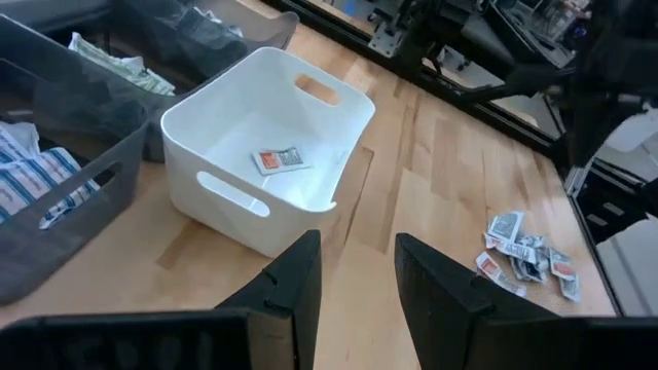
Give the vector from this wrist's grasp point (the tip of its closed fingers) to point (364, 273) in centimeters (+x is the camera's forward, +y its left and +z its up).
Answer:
(20.2, -2.0, -6.1)

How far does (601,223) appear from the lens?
719 mm

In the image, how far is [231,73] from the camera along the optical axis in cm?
30.3

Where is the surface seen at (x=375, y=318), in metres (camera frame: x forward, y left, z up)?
(0.284, -0.038, -0.111)

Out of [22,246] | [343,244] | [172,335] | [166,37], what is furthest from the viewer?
[166,37]

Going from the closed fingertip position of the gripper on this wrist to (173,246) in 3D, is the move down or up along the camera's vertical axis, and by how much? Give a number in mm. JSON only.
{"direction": "down", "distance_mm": 26}

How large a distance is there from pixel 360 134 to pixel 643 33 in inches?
11.17

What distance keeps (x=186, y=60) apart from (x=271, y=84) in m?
0.100

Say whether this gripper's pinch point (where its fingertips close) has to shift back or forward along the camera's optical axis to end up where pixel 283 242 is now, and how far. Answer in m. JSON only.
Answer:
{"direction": "forward", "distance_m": 0.149}

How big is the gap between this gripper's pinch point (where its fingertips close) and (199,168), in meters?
0.157

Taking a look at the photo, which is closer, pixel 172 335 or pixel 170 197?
pixel 172 335

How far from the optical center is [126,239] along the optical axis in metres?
0.246

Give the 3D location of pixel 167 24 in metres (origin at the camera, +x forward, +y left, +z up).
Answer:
(0.353, 0.176, 0.175)

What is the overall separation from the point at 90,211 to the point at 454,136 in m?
0.528

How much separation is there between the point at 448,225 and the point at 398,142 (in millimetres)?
147

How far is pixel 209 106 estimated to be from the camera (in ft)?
0.957

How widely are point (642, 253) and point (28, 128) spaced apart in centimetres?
276.7

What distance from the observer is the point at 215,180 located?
23.1 cm

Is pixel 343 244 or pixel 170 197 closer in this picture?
pixel 170 197

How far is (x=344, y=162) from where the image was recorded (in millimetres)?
316

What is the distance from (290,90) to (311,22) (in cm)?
33.7

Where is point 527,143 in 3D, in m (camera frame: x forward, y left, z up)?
(0.675, -0.400, 0.091)

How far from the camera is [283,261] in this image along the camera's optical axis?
82 mm

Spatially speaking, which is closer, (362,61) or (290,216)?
(290,216)

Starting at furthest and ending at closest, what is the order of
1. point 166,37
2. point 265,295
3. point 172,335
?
point 166,37
point 265,295
point 172,335

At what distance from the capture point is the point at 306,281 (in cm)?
7.4

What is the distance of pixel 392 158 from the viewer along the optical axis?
45.5cm
